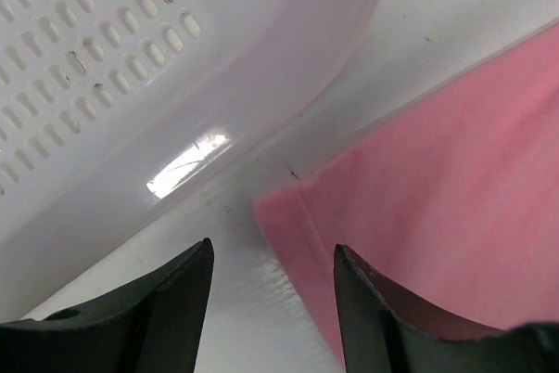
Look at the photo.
Which direction, left or right, aligns the end effector with the pink fabric at pixel (x=460, y=199)?
a) right
b) left
Answer: a) right
In order to align with the white perforated basket at pixel (x=133, y=89), should the arm translate left or right?
a) right
b) left
Answer: b) left
Approach-axis distance from fingertips to the pink fabric at pixel (x=460, y=199), please.
a) 6.5 centimeters
b) 3.1 centimeters
Answer: b) 3.1 centimeters
